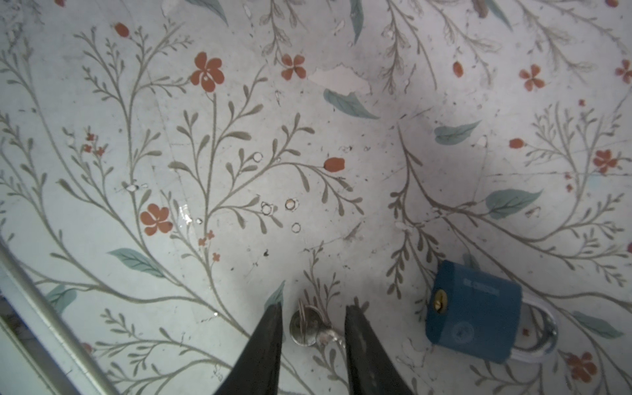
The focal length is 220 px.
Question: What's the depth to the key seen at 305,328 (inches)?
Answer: about 4.5 in

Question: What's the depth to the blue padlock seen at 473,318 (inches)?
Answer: about 4.0 in

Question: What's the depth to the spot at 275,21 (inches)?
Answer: about 4.8 in

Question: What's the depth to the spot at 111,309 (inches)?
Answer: about 4.4 in

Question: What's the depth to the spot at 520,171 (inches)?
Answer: about 4.7 in

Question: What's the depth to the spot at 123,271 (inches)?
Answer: about 4.4 in

